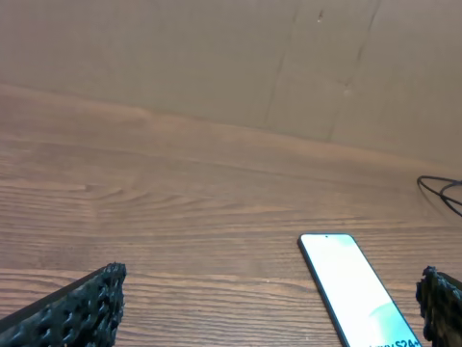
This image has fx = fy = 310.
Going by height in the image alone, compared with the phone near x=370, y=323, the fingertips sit higher.
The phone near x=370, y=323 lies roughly 9.3 inches from the fingertips.
